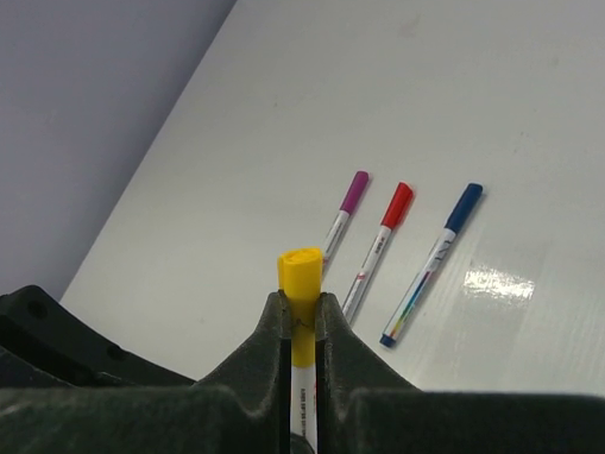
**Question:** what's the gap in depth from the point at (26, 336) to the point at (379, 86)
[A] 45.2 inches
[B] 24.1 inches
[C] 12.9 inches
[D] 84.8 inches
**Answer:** [C] 12.9 inches

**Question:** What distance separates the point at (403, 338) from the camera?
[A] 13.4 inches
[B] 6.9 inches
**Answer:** [A] 13.4 inches

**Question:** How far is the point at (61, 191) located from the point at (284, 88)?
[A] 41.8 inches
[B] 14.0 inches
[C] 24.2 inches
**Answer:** [B] 14.0 inches

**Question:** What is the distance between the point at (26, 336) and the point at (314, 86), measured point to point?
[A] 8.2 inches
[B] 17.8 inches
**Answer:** [B] 17.8 inches

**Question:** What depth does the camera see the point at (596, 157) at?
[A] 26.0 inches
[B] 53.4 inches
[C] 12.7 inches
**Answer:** [C] 12.7 inches

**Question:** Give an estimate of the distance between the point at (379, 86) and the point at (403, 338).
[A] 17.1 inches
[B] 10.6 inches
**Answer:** [B] 10.6 inches

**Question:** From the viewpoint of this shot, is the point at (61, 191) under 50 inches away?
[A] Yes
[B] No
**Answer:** [A] Yes

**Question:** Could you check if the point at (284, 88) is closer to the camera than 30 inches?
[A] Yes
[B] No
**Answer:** [A] Yes

